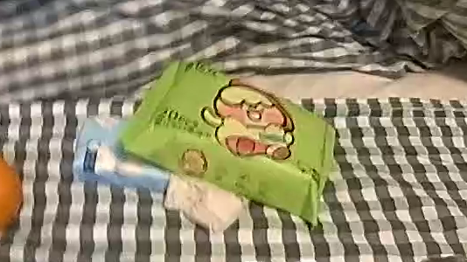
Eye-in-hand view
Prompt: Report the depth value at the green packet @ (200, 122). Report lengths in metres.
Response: That's 0.348 m.

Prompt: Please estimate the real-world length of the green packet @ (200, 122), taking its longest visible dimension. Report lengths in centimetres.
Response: Best guess, 13.6 cm.

